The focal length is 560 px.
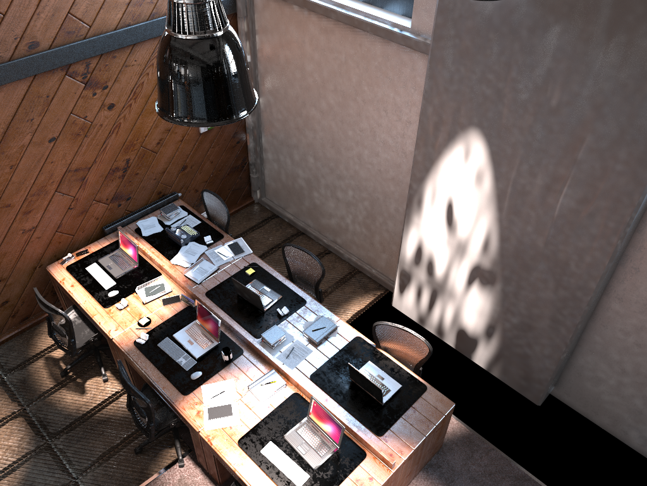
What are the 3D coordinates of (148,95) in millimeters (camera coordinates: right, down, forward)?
(-1900, -1598, 6071)

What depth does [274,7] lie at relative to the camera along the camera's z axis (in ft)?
19.9

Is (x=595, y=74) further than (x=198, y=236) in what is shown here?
No

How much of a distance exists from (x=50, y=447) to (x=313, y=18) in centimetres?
492

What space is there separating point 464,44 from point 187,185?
4.07 metres

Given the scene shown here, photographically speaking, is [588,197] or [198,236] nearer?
[588,197]

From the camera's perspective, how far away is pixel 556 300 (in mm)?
4806

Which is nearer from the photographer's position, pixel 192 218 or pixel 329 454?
pixel 329 454

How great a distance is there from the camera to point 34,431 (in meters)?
5.42

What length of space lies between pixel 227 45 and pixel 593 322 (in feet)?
14.0

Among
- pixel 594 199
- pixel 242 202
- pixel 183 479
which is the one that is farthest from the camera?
pixel 242 202

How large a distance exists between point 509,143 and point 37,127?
432cm

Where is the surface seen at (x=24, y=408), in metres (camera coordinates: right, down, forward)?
(-3.00, 1.65, 5.61)

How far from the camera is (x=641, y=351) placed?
4834 mm

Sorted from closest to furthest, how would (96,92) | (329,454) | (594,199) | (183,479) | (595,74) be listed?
(595,74) → (594,199) → (329,454) → (183,479) → (96,92)

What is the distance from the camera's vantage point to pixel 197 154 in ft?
22.9

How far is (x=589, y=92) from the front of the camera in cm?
378

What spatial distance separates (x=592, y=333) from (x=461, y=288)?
123cm

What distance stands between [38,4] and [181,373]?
11.3 feet

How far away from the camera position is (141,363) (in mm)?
5145

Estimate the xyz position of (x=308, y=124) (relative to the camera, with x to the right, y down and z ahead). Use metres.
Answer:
(-0.18, -1.39, 6.59)

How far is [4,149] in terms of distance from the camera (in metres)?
5.23

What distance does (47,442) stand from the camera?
17.5ft
